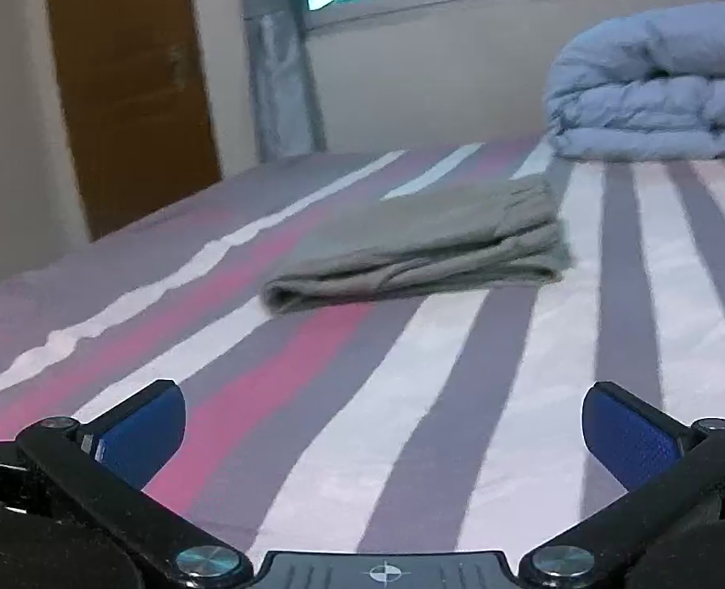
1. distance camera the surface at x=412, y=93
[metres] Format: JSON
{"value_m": 1.909}
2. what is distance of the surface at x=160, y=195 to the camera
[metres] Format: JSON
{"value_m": 2.332}
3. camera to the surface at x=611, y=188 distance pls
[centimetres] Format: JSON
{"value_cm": 77.7}
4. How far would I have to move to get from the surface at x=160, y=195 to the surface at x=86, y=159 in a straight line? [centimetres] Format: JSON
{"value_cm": 43.4}
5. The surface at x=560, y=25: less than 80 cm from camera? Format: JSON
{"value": false}
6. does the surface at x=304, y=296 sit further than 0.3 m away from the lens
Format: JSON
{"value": true}
